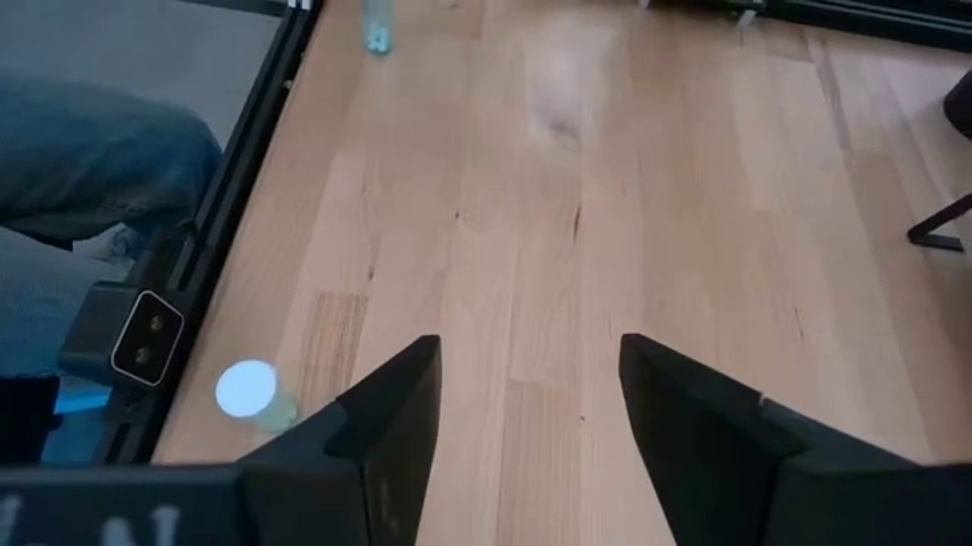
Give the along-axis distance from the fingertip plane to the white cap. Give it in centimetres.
10.4
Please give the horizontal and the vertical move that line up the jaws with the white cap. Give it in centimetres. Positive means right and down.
-12.4, 7.5
